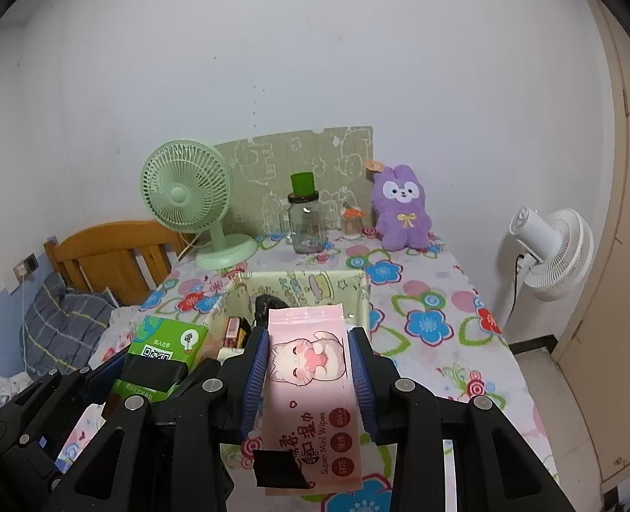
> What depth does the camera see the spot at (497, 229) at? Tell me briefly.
70.8 centimeters from the camera.
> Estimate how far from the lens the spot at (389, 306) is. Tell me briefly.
The camera is 43.6 centimeters from the spot at (389, 306).
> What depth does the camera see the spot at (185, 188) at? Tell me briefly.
It's about 47.4 centimeters away.
